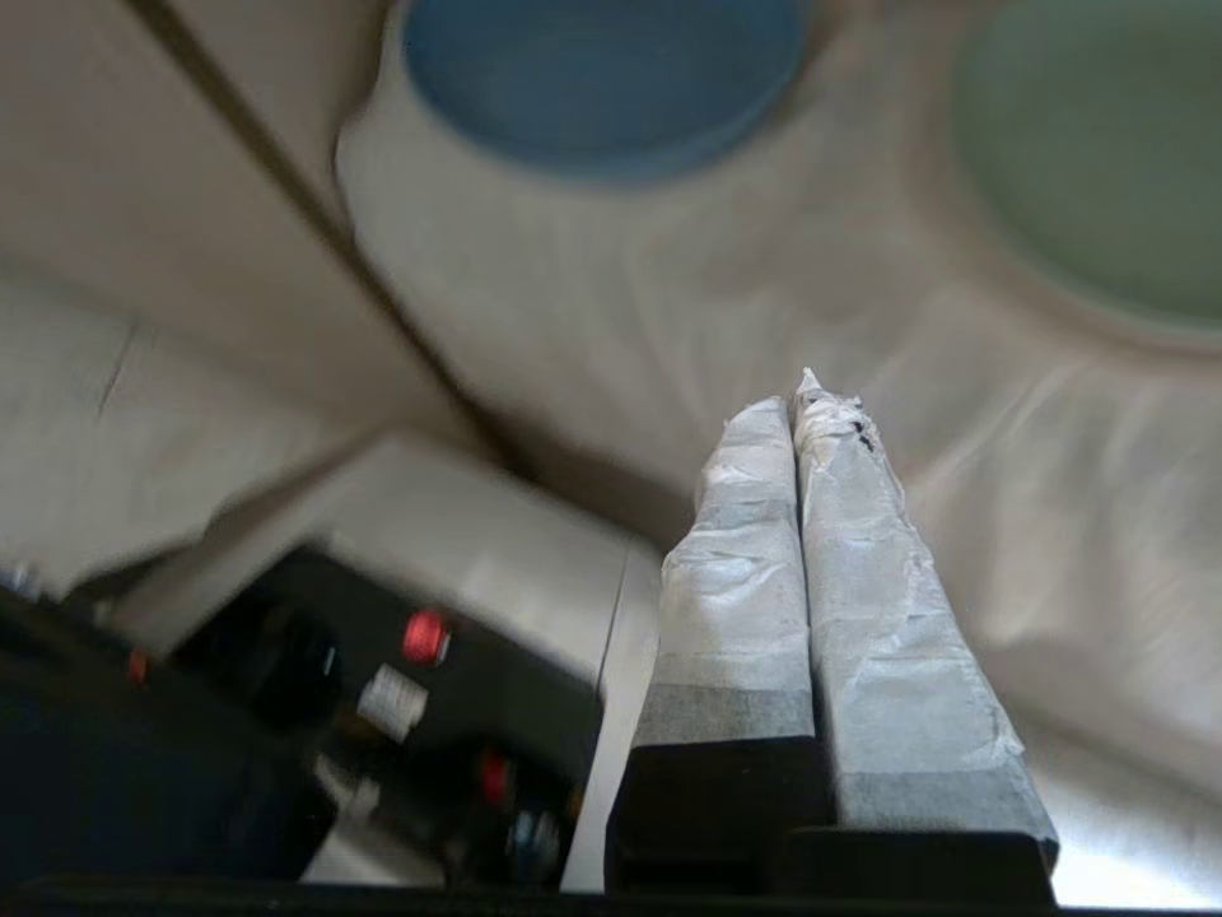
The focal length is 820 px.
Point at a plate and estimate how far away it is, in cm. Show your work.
Pixel: (600, 77)
Edges: (414, 91), (786, 91)
Size in pixels = 786 - 414 = 372 px
Real size ≈ 17.9 cm
Depth = focal length * real size / size in pixels = 820 * 17.9 / 372 = 39.5 cm
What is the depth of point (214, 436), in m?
0.950
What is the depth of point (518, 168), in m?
0.377
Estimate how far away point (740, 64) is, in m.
0.393
